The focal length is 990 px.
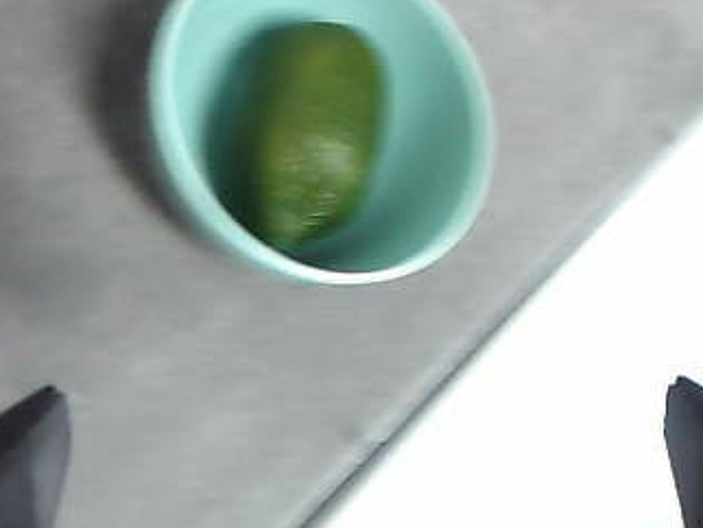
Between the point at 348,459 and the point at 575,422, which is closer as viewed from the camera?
the point at 348,459

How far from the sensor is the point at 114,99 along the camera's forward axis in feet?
1.129

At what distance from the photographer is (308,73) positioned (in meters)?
0.327

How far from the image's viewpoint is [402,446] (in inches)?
14.51

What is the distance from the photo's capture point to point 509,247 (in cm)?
41.3

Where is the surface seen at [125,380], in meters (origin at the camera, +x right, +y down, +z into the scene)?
(-0.073, 0.037, 0.326)

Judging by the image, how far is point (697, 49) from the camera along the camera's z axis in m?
0.499

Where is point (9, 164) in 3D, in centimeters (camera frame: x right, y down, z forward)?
(-11.0, -3.2, 32.2)

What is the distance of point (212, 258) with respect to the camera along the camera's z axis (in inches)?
13.77

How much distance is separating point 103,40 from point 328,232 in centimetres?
10.5

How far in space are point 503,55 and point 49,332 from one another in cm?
23.1

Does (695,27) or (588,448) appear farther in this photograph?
(695,27)

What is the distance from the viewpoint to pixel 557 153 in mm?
437

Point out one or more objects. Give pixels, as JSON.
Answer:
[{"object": "bowl", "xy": [182, 64]}]

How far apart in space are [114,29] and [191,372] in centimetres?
12.4

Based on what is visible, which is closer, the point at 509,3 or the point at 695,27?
the point at 509,3

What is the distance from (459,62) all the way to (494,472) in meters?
0.156

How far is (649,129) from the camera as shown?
468 mm
